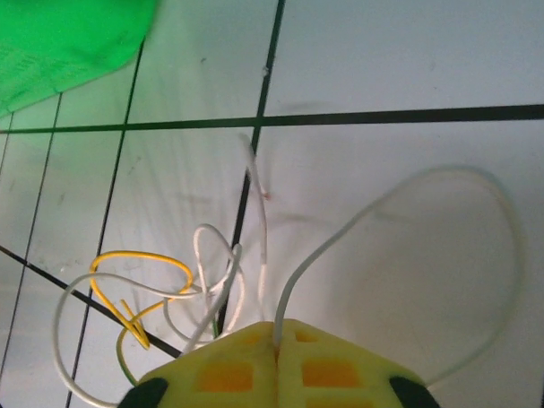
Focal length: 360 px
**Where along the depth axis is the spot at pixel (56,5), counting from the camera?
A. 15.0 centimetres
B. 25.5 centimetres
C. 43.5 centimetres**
A

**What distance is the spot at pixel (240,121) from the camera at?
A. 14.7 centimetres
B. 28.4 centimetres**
A

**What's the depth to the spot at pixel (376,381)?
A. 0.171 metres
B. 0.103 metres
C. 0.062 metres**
C

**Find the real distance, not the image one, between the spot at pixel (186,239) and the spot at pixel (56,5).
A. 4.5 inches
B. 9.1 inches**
A

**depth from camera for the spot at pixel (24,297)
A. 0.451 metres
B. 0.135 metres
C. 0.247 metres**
C

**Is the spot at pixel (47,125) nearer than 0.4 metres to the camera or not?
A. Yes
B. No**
A

